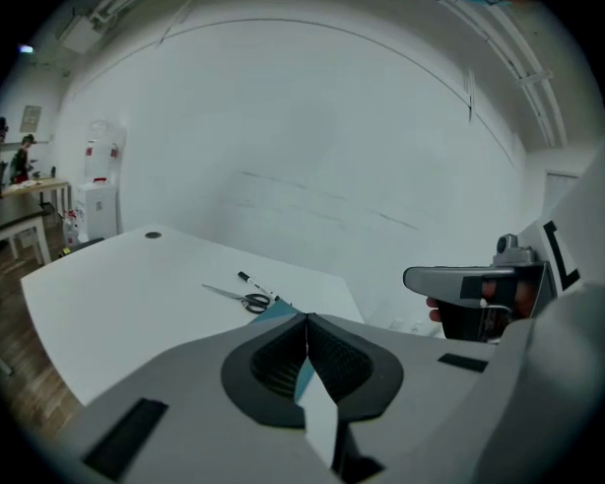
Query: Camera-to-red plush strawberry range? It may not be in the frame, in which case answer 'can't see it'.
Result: can't see it
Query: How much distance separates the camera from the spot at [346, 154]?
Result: Relative to the camera, the spot at [346, 154] sits at a depth of 25 inches.
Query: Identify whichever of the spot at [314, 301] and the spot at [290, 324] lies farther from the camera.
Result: Of the spot at [314, 301] and the spot at [290, 324], the more distant from the viewpoint is the spot at [314, 301].
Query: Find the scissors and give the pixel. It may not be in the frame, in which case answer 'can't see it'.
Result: [246, 300]
